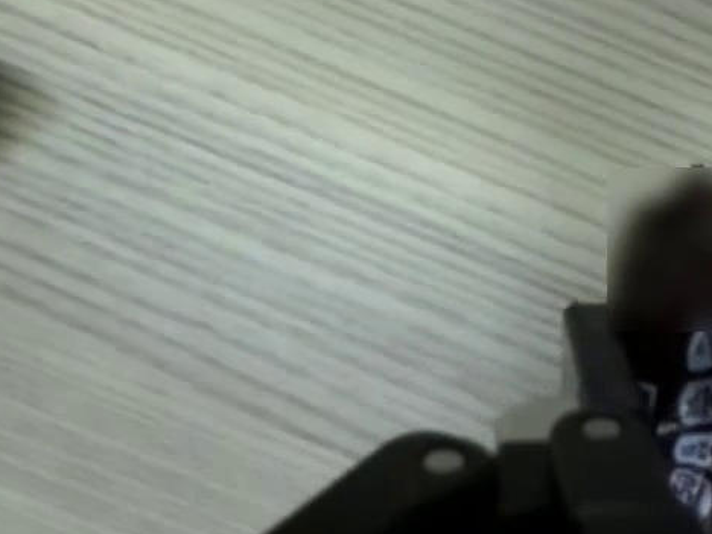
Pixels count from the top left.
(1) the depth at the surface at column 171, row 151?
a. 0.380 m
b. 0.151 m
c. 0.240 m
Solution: c.
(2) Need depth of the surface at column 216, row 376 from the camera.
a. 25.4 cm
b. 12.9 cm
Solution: a.
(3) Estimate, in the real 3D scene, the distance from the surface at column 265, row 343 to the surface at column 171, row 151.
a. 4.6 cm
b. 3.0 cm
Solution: a.
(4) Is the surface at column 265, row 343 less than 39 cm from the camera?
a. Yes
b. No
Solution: a.
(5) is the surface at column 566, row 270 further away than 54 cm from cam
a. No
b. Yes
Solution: a.
